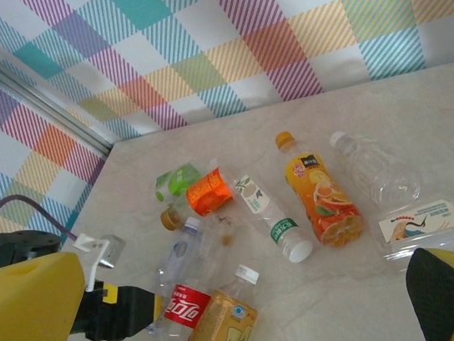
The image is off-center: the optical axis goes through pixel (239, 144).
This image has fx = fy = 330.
position of the white printed label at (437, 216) wrt camera, x right, y down, z forward, units inches?
(8.2, 3.0, 13.4)

